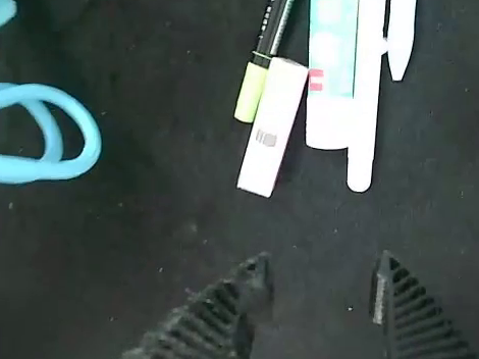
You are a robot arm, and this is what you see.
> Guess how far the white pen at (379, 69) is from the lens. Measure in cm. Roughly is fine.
It's 21 centimetres away.
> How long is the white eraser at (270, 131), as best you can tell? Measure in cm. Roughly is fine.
I'd say 6 centimetres.
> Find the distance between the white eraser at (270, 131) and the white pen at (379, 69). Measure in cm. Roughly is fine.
Somewhere around 6 centimetres.
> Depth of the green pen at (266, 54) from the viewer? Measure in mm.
I'd say 207 millimetres.
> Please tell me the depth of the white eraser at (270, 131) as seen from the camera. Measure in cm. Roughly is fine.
The camera is 21 centimetres from the white eraser at (270, 131).
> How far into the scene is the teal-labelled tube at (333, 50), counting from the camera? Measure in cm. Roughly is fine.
Its depth is about 20 centimetres.
